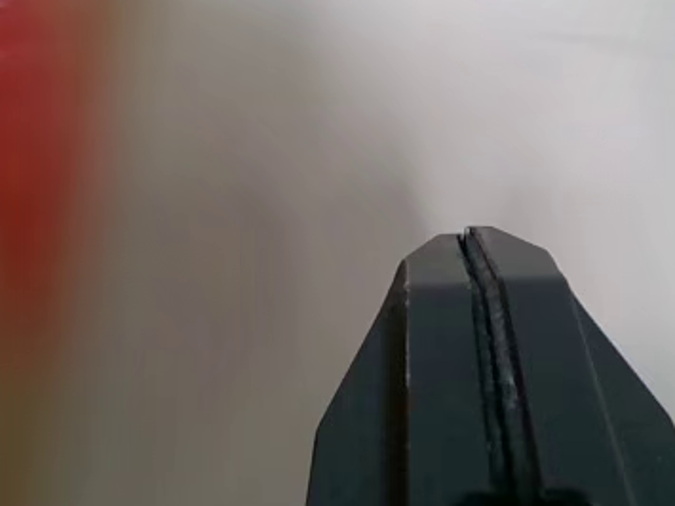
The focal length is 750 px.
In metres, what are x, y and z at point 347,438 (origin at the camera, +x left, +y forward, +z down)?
(-0.001, 0.064, 0.015)

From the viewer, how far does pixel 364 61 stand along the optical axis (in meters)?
0.156

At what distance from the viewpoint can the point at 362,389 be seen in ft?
0.224

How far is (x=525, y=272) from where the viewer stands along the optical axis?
74mm

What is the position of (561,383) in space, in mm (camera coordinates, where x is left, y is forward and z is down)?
(-19, 62, 11)

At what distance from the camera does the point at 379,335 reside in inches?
2.88

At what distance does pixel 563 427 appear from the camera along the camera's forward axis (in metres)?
0.059

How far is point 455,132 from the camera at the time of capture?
147 millimetres

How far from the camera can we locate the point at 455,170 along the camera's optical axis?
0.142 metres

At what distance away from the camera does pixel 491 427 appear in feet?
0.201

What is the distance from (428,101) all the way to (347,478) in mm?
104

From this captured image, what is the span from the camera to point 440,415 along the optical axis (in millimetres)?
61

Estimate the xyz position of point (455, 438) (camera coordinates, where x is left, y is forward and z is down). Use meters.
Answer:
(-0.009, 0.060, 0.015)
